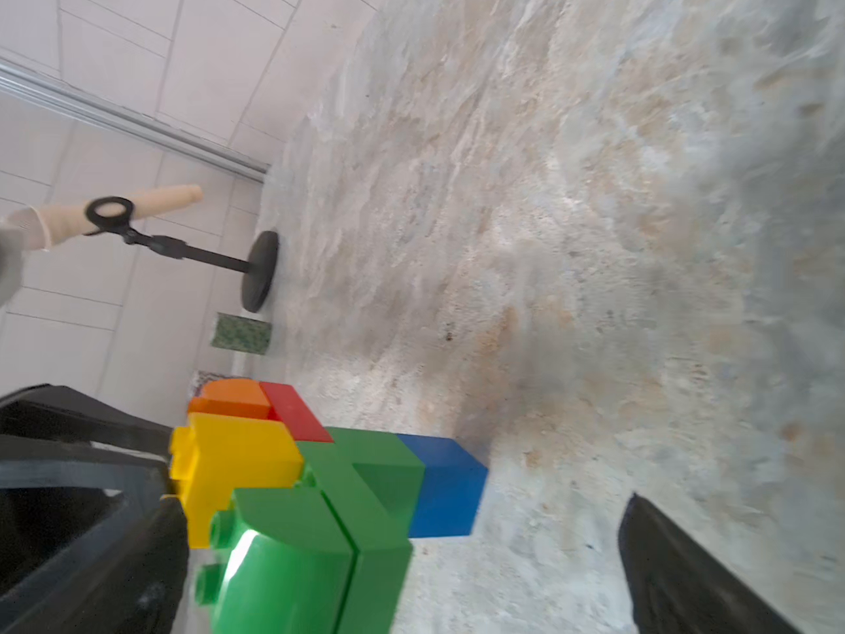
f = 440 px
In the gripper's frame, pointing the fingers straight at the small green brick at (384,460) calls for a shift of 0.7 cm to the left and 6.9 cm down.
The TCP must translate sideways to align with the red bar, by 4.9 cm to the left.
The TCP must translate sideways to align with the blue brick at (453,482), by 2.5 cm to the right.
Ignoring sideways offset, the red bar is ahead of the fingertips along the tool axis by 9.0 cm.
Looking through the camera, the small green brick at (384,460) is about 19.2 cm away.
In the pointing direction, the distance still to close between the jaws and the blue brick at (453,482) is 8.2 cm.
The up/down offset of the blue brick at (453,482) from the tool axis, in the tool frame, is 9.1 cm down.
